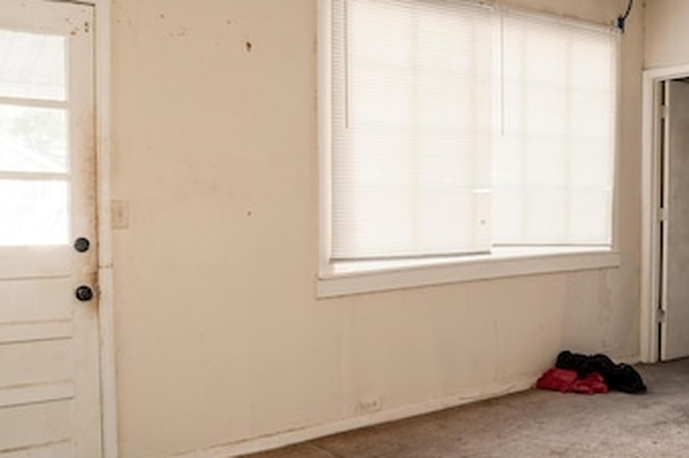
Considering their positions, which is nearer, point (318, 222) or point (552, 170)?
point (318, 222)

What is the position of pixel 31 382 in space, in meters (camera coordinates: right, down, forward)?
(-1.34, 0.66, 3.41)

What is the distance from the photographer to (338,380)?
167 inches

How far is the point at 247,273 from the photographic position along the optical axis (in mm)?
3923

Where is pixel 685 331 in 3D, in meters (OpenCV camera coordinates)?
(2.71, 0.82, 5.88)

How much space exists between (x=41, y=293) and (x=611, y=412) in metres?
3.19

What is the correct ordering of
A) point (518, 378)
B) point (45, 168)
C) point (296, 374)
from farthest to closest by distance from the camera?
point (518, 378)
point (296, 374)
point (45, 168)

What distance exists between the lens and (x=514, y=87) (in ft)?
16.2

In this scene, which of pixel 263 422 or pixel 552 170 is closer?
pixel 263 422

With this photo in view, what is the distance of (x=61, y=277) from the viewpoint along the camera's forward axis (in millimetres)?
3467

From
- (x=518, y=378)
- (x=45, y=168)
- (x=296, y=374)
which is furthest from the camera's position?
(x=518, y=378)

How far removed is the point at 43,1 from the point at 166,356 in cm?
166

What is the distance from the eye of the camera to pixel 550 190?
5148 mm

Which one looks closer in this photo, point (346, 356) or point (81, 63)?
point (81, 63)

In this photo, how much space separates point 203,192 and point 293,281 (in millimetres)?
675

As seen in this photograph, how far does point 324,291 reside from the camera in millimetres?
4160

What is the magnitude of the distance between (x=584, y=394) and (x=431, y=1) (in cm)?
266

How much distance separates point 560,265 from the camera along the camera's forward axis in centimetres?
520

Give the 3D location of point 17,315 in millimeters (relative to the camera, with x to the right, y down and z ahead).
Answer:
(-1382, 371, 3378)

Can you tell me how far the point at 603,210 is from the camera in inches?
214

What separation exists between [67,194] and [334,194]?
136 centimetres

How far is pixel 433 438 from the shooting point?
4086mm

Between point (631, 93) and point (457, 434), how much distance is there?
2.99m
